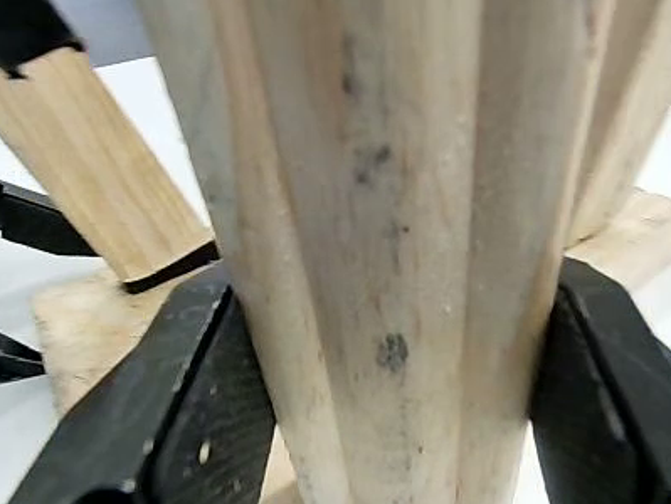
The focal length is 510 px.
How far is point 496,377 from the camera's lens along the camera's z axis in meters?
0.073

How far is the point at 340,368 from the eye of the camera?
0.076 metres

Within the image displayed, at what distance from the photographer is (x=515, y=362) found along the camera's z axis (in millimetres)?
72

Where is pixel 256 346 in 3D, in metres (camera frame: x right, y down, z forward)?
(-0.011, 0.014, 0.077)

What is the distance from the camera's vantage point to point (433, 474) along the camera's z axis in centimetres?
8.8

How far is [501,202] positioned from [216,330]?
3.9 centimetres

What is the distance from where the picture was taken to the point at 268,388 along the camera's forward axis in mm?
82

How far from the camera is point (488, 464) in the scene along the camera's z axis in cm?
8.7

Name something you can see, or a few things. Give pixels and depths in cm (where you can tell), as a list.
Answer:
- wooden leg (396,165): 5.7 cm
- seat board (639,236)

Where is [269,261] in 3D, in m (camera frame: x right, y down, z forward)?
(-0.008, 0.001, 0.067)

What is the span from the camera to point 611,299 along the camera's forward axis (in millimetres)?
64

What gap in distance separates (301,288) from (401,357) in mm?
17

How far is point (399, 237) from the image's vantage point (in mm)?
60

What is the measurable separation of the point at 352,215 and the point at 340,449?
46mm

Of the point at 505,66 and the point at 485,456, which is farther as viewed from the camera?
the point at 485,456

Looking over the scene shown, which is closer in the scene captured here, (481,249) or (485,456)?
(481,249)
